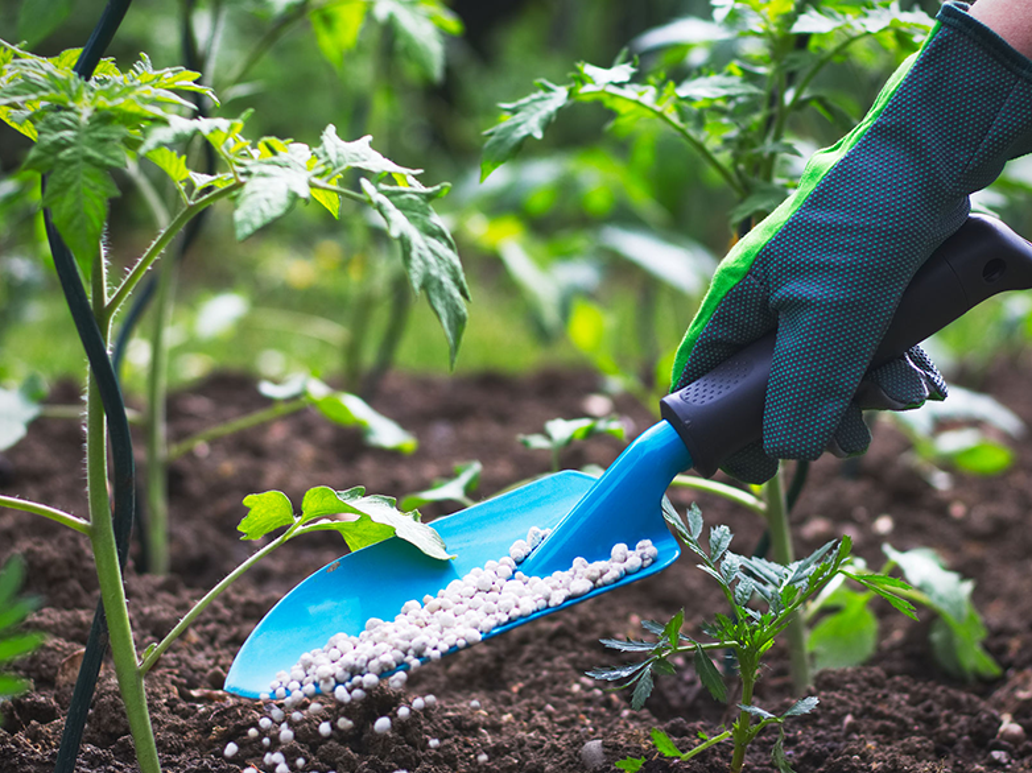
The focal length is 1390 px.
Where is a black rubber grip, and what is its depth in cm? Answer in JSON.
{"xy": [916, 318], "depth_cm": 47.8}
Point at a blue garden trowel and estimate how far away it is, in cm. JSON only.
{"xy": [626, 482], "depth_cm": 48.9}
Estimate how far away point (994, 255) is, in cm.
47.1
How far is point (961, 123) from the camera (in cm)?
46.0
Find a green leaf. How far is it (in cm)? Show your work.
Position in the image: (425, 252)
Edge pixels: (395, 187), (457, 358)
Span in pixels = sqrt((457 - 395)^2 + (358 - 187)^2) = 182 px
Physical span ≈ 5.6 cm
Depth = focal length * physical span / span in pixels = 1390 * 5.6 / 182 = 42.8 cm
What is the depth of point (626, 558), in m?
0.482
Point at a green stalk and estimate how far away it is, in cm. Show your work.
Position in the image: (157, 421)
Edge pixels: (153, 573), (173, 256)
Span in pixels = sqrt((173 - 153)^2 + (573 - 256)^2) = 318 px
Physical span ≈ 14.7 cm
Depth = focal length * physical span / span in pixels = 1390 * 14.7 / 318 = 64.3 cm
